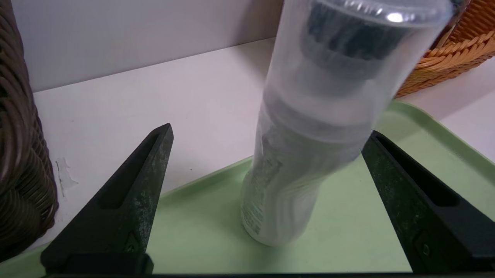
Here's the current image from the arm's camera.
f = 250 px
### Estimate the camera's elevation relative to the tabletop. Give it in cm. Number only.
17.5

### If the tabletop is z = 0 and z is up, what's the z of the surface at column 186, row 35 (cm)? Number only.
2.9

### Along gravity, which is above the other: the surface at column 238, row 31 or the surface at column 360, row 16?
surface at column 360, row 16

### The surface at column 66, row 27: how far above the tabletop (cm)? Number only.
5.9

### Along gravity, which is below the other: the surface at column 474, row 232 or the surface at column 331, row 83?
surface at column 474, row 232

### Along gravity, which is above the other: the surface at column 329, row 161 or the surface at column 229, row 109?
surface at column 329, row 161

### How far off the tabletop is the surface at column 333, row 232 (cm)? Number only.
0.0

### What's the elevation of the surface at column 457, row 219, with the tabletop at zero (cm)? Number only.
11.1

